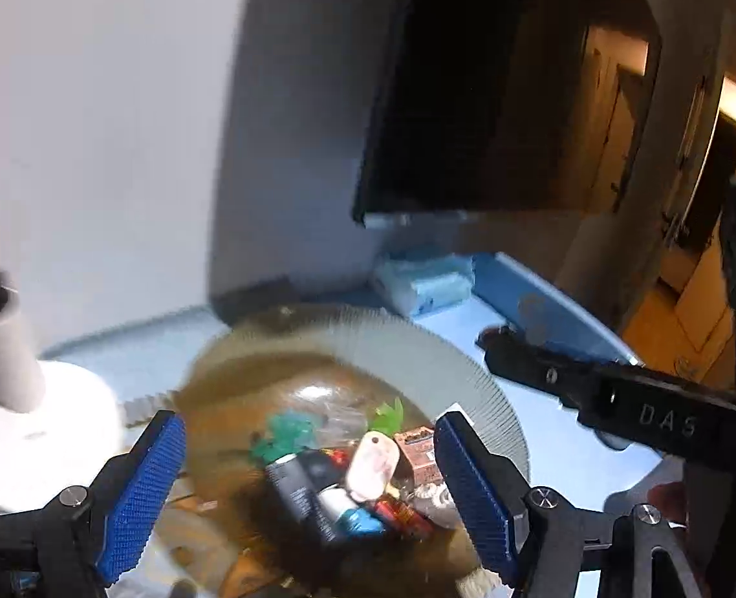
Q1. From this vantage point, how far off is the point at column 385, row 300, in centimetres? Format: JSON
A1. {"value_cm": 54.5}

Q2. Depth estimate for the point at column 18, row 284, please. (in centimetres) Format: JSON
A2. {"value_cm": 24.4}

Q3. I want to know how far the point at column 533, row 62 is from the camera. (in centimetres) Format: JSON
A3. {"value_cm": 36.3}

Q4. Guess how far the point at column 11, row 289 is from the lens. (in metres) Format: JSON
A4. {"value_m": 0.200}

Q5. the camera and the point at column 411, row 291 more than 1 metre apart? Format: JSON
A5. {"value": false}

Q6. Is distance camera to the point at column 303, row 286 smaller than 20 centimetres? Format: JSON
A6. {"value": false}

